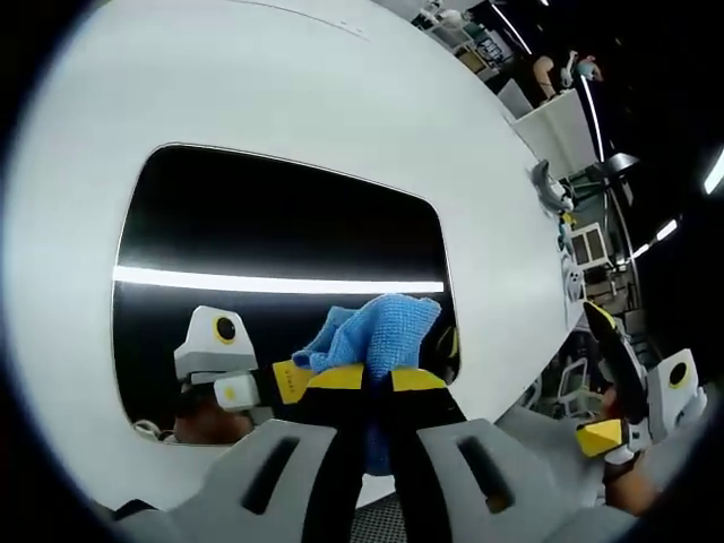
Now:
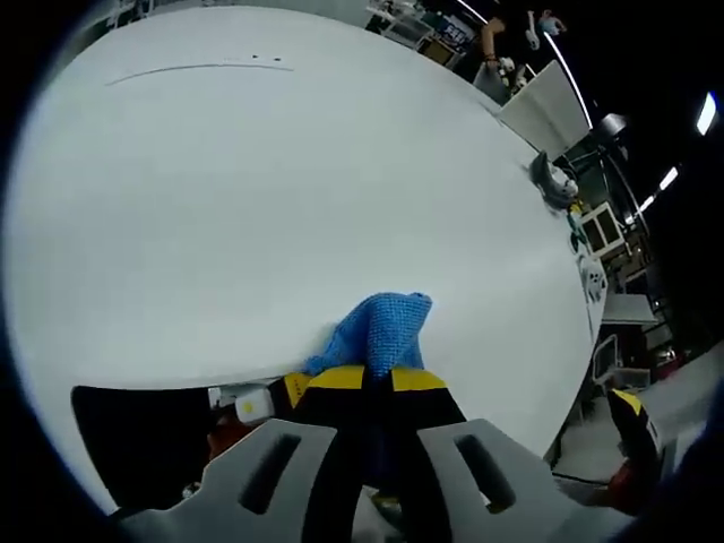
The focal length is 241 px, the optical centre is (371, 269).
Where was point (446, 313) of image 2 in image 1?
[458, 210]
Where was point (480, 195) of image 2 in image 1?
[486, 164]
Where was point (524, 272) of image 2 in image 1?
[514, 227]
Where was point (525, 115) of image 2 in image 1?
[537, 130]
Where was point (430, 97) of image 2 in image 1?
[459, 93]
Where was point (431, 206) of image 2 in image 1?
[453, 152]
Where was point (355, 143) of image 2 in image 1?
[408, 99]
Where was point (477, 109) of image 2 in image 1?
[496, 115]
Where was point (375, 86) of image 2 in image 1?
[420, 71]
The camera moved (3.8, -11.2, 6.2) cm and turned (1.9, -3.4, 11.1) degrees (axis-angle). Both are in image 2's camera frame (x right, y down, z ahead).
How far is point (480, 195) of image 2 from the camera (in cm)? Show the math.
Match in image 1: (486, 164)
Lens distortion: too large to triangulate
Estimated depth ≈ 29.8 cm
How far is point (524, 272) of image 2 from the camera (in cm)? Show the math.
Match in image 1: (514, 227)
Lens distortion: too large to triangulate
Estimated depth ≈ 28.1 cm
